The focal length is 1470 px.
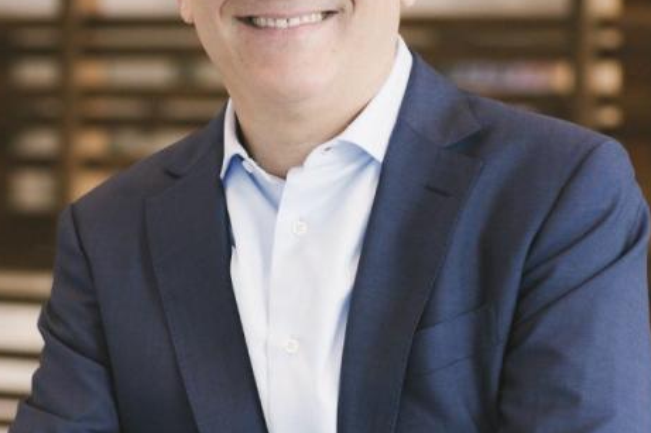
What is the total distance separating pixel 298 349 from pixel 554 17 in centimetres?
139

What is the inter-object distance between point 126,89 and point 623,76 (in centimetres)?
99

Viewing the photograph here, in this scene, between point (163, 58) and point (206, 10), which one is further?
point (163, 58)

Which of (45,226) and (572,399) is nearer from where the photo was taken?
(572,399)

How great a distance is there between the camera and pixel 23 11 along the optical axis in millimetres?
3078

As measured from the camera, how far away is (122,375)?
158 cm

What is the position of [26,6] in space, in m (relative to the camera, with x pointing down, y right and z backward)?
(-0.45, -0.65, -3.12)

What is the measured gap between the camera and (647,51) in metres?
2.69

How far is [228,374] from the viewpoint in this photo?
1518 millimetres

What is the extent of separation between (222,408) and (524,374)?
308mm

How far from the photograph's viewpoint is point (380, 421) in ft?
4.86

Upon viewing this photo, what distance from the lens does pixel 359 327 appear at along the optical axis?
4.88 feet

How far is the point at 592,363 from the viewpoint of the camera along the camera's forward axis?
143 cm

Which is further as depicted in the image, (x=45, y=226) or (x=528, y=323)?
(x=45, y=226)

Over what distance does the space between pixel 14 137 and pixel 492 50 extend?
1.04 m

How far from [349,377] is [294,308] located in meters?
0.10

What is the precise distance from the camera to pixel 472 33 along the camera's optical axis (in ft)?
9.18

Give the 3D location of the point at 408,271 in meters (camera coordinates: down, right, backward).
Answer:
(0.06, 0.08, -1.49)

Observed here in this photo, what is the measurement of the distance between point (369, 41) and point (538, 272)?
29 centimetres

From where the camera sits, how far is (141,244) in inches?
63.6

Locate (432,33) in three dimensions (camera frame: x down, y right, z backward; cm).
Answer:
(-35, 21, -282)
